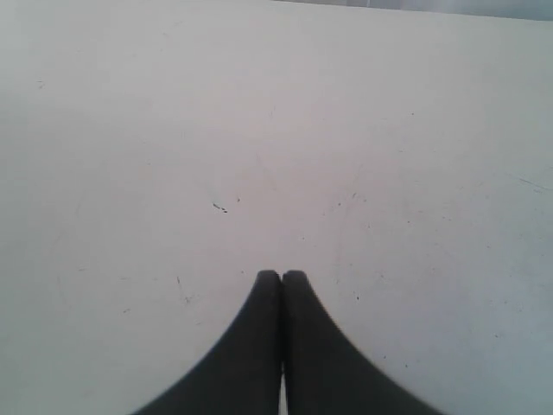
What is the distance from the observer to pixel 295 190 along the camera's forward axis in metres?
0.34

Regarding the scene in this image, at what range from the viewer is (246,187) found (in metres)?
0.34

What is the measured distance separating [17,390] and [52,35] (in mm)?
432

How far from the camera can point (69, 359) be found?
235 millimetres

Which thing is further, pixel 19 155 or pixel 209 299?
pixel 19 155

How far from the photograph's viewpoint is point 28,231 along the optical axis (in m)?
0.29

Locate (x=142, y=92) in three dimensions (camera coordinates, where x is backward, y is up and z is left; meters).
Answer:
(-0.435, 0.097, 0.135)

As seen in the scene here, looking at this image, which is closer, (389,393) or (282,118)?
(389,393)

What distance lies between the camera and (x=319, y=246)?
11.89 inches

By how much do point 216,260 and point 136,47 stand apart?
0.34m

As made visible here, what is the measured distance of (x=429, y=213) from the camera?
33.7cm

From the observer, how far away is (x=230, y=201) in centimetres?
32.7

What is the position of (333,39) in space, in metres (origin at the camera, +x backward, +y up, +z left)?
(-0.586, 0.204, -0.081)

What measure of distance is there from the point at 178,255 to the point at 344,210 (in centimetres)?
13.0

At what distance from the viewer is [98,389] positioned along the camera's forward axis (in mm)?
226

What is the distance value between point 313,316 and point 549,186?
1.207ft

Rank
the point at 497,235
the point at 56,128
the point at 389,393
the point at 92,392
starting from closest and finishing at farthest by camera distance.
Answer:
1. the point at 389,393
2. the point at 92,392
3. the point at 497,235
4. the point at 56,128

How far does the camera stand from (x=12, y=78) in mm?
434

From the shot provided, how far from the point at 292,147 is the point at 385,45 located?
28.6cm

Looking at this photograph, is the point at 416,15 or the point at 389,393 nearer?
the point at 389,393

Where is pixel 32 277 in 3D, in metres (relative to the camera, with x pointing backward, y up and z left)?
(-0.268, -0.055, 0.151)

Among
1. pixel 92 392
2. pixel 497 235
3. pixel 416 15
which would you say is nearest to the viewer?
pixel 92 392

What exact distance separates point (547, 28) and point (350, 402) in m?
0.80
